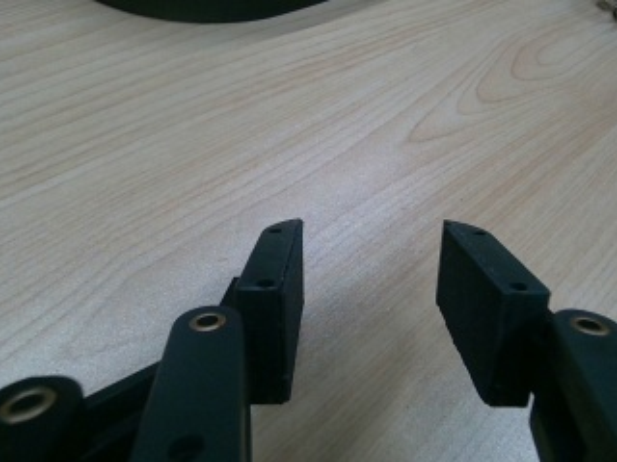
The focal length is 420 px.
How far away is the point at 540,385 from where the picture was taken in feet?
0.224

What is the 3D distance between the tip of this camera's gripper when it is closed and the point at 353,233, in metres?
0.020

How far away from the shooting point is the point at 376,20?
7.99 inches

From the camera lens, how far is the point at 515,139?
0.539 feet

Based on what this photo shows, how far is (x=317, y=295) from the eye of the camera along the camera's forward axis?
11.8 cm

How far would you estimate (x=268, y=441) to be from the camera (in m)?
0.097

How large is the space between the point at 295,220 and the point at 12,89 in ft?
0.404

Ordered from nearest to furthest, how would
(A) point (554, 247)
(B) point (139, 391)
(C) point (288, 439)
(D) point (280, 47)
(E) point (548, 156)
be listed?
(B) point (139, 391) → (C) point (288, 439) → (A) point (554, 247) → (E) point (548, 156) → (D) point (280, 47)

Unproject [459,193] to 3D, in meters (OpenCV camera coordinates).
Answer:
(0.054, -0.013, 0.145)

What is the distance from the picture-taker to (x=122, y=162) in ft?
0.452

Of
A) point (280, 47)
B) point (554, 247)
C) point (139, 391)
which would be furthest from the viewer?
point (280, 47)

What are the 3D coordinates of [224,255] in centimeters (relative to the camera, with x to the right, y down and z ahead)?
(-2.4, 0.7, 12.3)

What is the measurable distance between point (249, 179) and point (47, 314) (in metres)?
0.068

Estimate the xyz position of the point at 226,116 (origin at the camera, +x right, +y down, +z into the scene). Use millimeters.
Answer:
(-30, -42, 154)

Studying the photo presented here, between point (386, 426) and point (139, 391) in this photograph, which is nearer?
point (139, 391)

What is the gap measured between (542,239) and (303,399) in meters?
0.096

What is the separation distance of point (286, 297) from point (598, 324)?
0.051m

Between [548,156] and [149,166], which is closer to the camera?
[149,166]

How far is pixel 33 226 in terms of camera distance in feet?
0.400

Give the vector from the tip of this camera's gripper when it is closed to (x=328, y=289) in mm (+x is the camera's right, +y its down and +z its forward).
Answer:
(-11, 10, 8)

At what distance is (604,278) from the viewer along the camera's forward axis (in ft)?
0.430

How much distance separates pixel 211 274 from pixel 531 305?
82 millimetres

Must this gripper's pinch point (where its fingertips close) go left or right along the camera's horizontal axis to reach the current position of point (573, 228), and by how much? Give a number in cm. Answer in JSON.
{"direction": "right", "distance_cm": 7.7}

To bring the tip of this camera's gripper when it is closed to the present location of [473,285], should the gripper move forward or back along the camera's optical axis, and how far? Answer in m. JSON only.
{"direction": "back", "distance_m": 0.032}

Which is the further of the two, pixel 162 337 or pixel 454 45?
pixel 454 45

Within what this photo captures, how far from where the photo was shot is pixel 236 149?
146 millimetres

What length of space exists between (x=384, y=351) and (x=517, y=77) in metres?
0.151
